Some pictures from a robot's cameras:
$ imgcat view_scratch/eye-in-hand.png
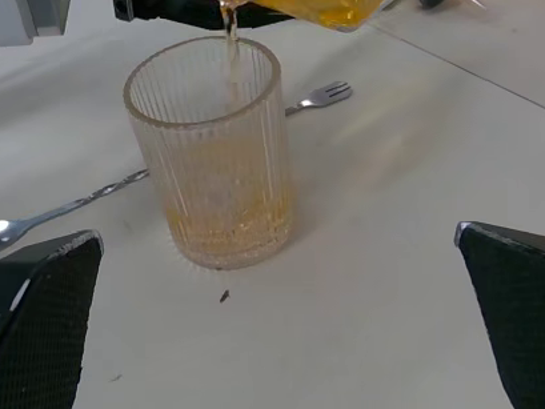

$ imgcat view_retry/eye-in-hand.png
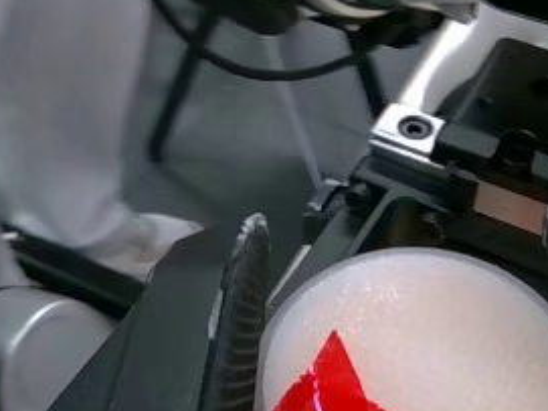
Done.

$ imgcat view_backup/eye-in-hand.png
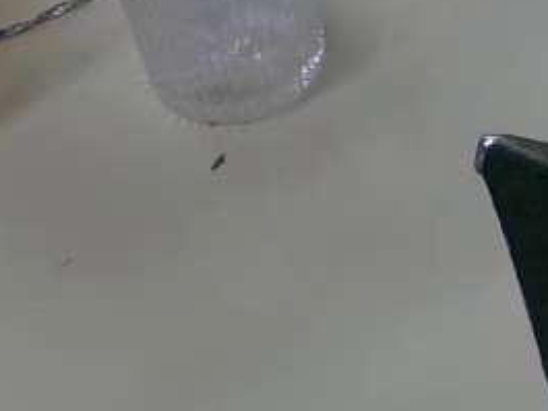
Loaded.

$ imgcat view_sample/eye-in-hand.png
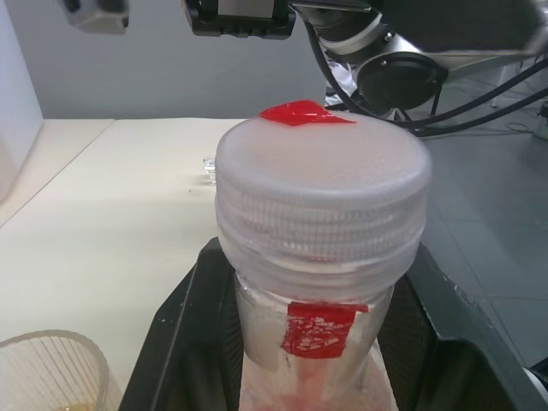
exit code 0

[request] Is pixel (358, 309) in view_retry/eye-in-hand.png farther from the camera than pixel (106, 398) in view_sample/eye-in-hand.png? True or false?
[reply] False.
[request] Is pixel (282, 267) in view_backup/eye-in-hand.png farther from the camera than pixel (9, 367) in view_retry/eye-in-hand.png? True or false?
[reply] False.
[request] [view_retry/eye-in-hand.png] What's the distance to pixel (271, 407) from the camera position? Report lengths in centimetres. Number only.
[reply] 8.5
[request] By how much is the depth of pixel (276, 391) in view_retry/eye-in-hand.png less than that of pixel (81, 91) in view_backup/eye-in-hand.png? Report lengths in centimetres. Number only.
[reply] 22.0
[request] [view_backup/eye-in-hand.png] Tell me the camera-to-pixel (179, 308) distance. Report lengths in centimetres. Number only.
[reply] 25.1
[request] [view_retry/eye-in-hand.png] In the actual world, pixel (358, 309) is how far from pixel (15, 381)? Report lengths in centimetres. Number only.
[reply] 37.5
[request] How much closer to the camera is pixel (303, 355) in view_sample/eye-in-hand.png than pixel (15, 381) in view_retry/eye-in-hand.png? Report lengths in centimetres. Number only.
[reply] 36.3
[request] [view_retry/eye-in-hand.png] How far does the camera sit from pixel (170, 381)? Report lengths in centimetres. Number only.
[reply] 6.8
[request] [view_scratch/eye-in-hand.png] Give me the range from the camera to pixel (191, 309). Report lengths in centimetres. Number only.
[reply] 25.1
